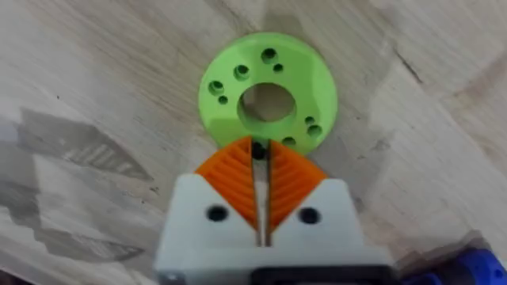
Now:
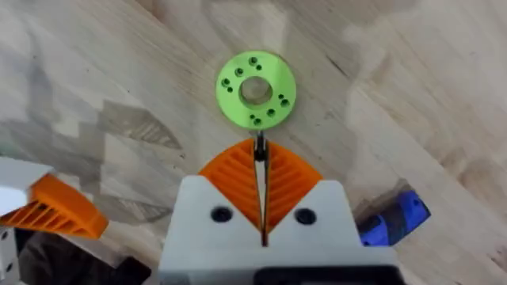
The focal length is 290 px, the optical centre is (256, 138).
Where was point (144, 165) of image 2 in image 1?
[99, 197]
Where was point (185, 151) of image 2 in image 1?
[158, 183]
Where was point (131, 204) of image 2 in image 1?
[88, 241]
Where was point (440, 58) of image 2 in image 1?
out of view
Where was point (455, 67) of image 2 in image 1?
out of view
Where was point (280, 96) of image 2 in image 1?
[308, 119]
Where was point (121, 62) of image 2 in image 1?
[38, 50]
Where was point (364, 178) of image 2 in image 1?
[418, 227]
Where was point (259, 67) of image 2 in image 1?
[278, 68]
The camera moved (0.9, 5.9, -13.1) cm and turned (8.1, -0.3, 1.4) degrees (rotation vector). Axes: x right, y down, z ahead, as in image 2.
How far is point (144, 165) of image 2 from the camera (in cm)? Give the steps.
Match in image 1: (99, 197)
Lens distortion: small
With the camera's turn undone = (99, 197) rotated by (-8.1, 0.3, -1.4) degrees = (97, 245)
Shift in y = 245 − 165 = 80 px
Pixels from centre = 245 − 138 = 107 px
Depth = (focal length × move down − pixels from centre × move ahead) / shift = (290 × 5.9 − 107 × (-13.1)) / 80 = (1711 − (-1401.7)) / 80 = 3112.7 / 80 = 38.9 cm
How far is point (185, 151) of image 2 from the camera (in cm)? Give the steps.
Match in image 1: (158, 183)
Lens distortion: small
With the camera's turn undone = (158, 183) rotated by (-8.1, 0.3, -1.4) degrees = (158, 229)
Shift in y = 229 − 151 = 78 px
Pixels from centre = 229 − 138 = 91 px
Depth = (focal length × move down − pixels from centre × move ahead) / shift = (290 × 5.9 − 91 × (-13.1)) / 78 = (1711 − (-1192.1)) / 78 = 2903.1 / 78 = 37.2 cm
